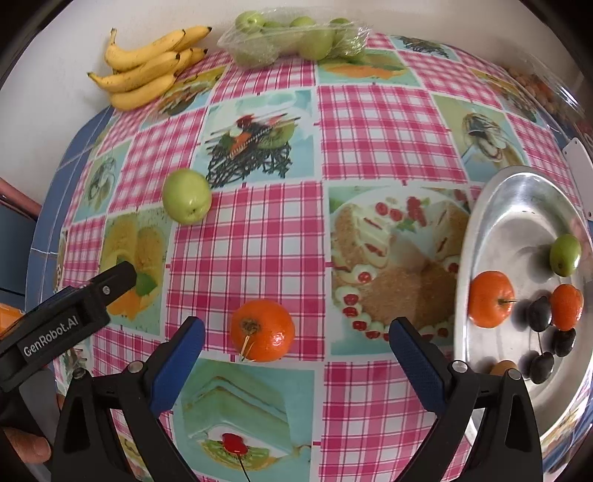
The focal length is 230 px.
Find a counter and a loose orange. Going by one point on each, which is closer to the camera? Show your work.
Counter: pixel (259, 230), depth ≈ 15.9 cm
Loose orange: pixel (262, 330), depth ≈ 11.0 cm
Comparison: 11.0 < 15.9
Closer: loose orange
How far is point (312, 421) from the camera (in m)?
0.12
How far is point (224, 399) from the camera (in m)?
0.13
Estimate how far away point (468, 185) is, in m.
0.14
